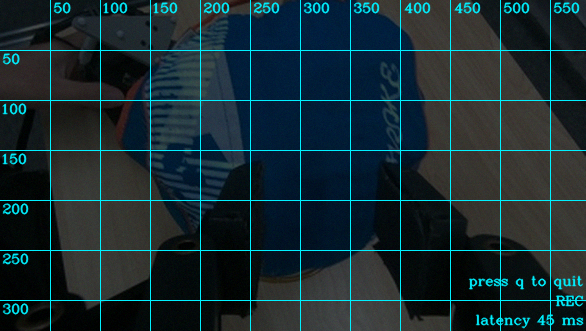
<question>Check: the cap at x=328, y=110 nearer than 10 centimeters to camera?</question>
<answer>No.</answer>
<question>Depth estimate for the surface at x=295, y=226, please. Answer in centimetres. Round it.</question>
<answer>16</answer>
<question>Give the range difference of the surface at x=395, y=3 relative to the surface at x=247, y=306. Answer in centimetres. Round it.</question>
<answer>41</answer>
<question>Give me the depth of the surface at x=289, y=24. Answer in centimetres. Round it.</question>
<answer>16</answer>
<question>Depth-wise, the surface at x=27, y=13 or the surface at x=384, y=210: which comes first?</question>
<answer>surface at x=384, y=210</answer>
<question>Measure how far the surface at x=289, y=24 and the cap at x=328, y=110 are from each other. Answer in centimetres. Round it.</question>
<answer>5</answer>
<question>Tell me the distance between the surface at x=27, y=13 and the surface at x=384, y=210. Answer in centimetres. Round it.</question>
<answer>149</answer>
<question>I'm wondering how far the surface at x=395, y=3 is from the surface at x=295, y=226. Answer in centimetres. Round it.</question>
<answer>45</answer>
